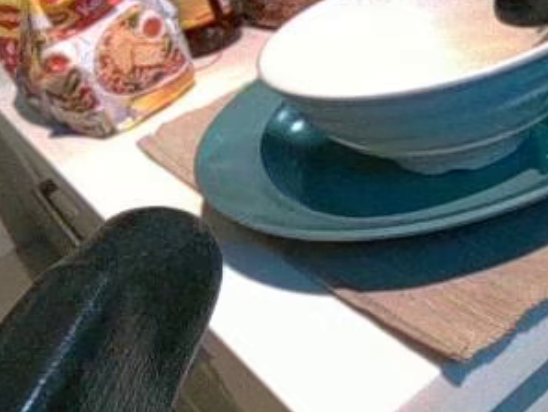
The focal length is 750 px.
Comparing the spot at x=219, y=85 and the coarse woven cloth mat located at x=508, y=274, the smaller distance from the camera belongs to the coarse woven cloth mat located at x=508, y=274.
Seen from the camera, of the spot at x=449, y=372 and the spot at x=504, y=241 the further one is the spot at x=504, y=241.
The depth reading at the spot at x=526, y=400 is 299 mm.
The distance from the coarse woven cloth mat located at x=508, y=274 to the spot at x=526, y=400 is 67 mm.
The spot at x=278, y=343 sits 282 mm from the camera.
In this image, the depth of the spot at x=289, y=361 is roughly 272 mm.
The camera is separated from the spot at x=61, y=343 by 71 mm.
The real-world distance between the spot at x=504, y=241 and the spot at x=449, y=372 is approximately 63 mm.
